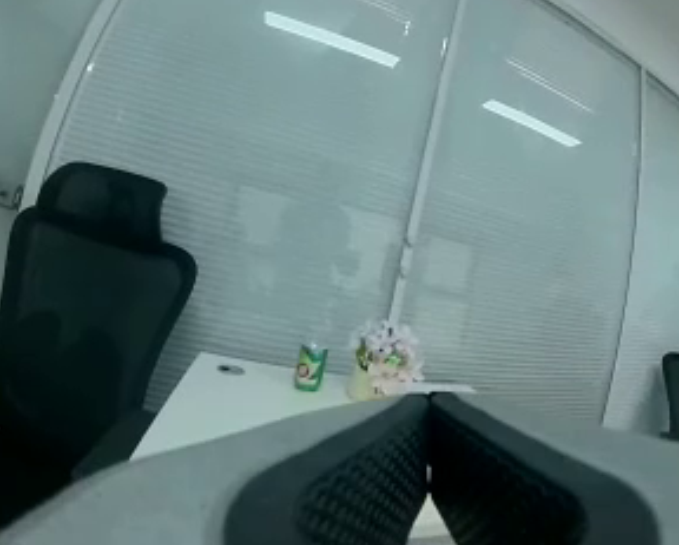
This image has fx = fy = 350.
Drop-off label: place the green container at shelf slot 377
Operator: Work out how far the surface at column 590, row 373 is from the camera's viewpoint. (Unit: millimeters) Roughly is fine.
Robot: about 1273 mm
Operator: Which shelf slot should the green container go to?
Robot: Slot 377
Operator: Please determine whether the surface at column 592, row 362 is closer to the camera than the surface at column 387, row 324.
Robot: no
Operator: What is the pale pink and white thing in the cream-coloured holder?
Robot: A bunch of flowers
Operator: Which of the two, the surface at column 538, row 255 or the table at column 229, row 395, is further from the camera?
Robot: the surface at column 538, row 255
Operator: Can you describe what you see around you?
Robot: I'm in an office facing tall glass partitions with blinds, which reflect the ceiling lights. In front of me is a white desk holding a green container and a vase of pale flowers, with a black mesh chair to the left. My dark gripper fingers are at the bottom of the view.
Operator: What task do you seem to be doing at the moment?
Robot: Possibly approaching items on a desk
